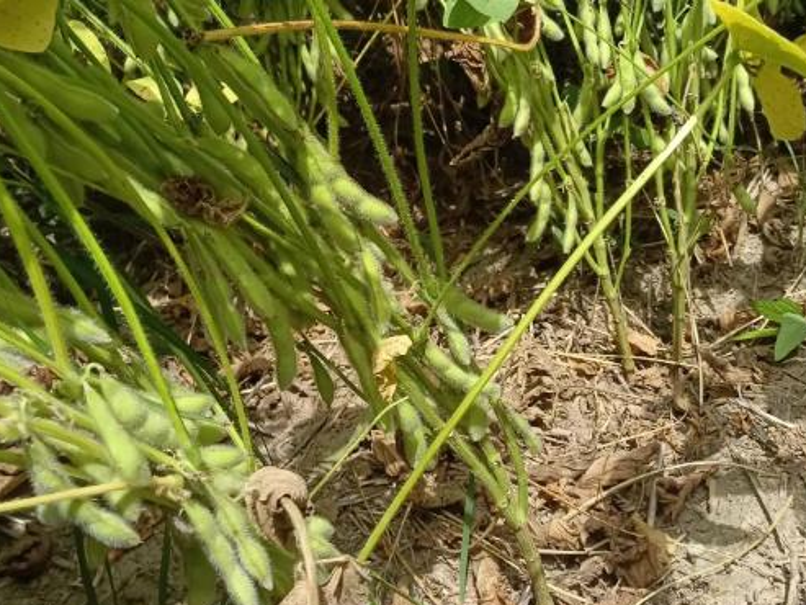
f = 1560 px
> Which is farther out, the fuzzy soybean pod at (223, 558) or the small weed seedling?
The small weed seedling is deeper.
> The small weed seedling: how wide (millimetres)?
The small weed seedling: about 39mm.
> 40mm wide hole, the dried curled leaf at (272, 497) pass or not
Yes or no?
Yes
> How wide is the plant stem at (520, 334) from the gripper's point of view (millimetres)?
I'd estimate 4mm.
